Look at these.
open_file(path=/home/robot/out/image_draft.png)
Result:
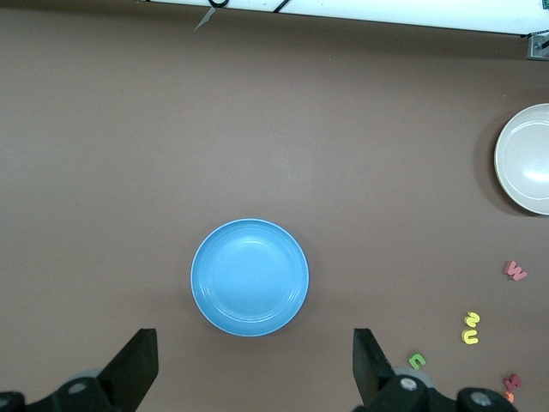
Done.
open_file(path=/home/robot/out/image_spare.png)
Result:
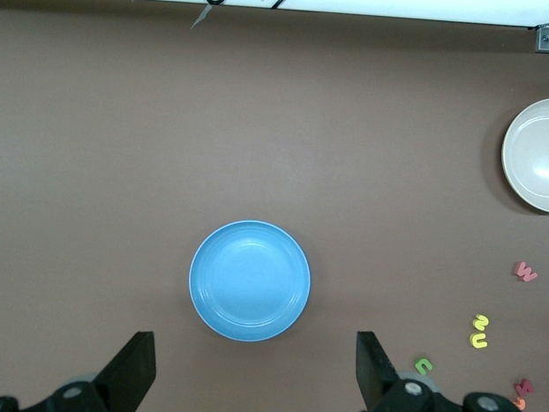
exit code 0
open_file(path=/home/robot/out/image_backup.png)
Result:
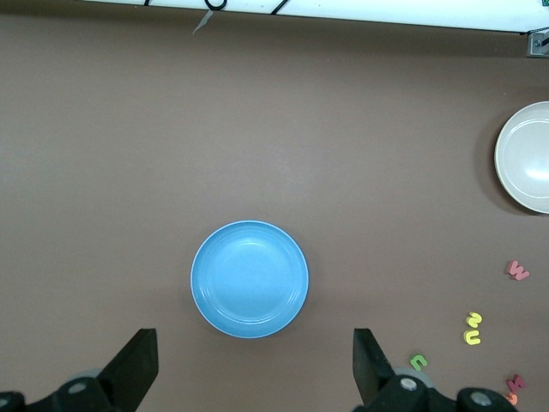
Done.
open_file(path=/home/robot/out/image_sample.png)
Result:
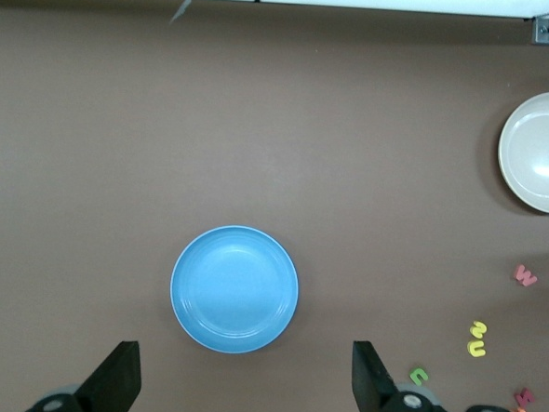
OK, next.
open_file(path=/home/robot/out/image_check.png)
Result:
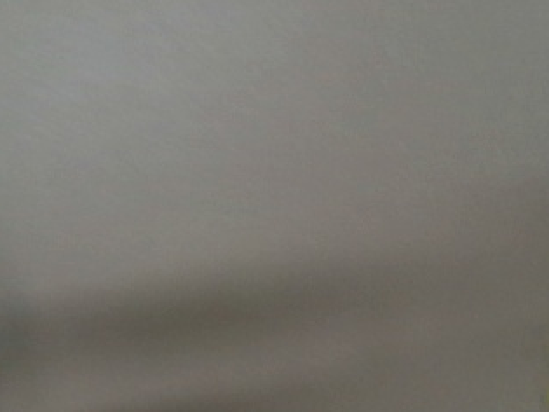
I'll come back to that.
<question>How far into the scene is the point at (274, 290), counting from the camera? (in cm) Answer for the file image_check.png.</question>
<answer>about 33.0 centimeters</answer>
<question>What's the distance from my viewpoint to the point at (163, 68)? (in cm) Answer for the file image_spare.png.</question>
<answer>about 59.3 centimeters</answer>
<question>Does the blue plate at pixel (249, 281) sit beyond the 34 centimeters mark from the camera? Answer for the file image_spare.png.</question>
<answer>yep</answer>
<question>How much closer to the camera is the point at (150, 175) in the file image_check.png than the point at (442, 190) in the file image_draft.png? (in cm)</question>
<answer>27.6 centimeters</answer>
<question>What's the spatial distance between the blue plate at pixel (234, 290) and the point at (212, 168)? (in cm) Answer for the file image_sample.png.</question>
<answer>about 19.8 centimeters</answer>
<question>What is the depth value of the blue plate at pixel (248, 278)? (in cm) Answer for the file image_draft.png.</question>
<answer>about 57.4 centimeters</answer>
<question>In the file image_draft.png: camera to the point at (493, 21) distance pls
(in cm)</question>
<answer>about 56.8 centimeters</answer>
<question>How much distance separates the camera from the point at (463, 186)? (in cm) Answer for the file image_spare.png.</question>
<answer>about 58.6 centimeters</answer>
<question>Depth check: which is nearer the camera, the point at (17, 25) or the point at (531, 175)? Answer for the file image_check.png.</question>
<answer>the point at (17, 25)</answer>
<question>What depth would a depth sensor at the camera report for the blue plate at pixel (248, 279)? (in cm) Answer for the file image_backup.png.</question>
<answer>about 57.5 centimeters</answer>
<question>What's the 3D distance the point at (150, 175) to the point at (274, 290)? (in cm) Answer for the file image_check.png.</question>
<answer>about 8.2 centimeters</answer>
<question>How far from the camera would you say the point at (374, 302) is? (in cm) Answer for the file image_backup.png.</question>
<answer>about 58.2 centimeters</answer>
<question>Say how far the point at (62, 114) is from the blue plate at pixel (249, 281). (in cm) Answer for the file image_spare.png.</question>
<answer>about 43.0 centimeters</answer>
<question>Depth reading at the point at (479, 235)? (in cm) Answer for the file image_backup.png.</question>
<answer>about 58.7 centimeters</answer>
